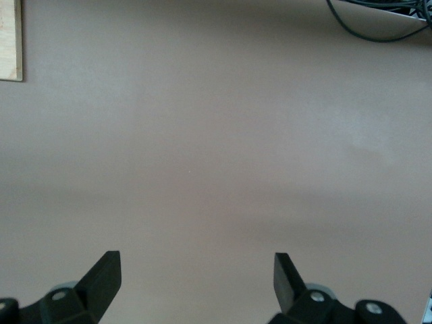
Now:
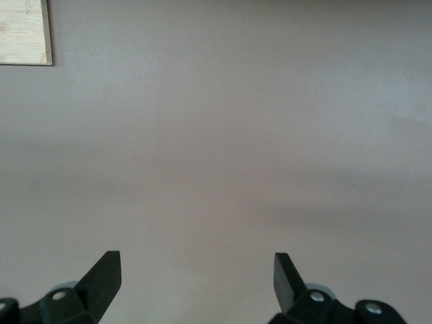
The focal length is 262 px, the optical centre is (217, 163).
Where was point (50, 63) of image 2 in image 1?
[20, 79]
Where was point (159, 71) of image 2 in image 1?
[134, 94]
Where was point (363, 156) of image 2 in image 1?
[324, 181]
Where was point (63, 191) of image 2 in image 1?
[24, 210]
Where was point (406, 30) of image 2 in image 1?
[358, 72]
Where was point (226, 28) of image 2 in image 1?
[200, 57]
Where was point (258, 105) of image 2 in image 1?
[228, 131]
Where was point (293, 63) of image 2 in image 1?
[262, 93]
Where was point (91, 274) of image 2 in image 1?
on the gripper
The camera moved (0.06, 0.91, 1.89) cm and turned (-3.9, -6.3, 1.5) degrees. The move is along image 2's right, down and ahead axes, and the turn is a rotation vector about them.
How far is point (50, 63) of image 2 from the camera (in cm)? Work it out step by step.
Match in image 1: (20, 79)
Lens distortion: small
Corrected for the turn = (20, 79) rotated by (3.9, 6.3, -1.5) degrees = (56, 70)
Parallax in y = 70 − 63 = 7 px, too small to triangulate
Depth by eye ≈ 51.6 cm
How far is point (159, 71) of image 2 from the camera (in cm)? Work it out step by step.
Match in image 1: (134, 94)
Lens distortion: small
Corrected for the turn = (134, 94) rotated by (3.9, 6.3, -1.5) degrees = (161, 79)
Parallax in y = 79 − 71 = 8 px, too small to triangulate
Depth by eye ≈ 51.7 cm
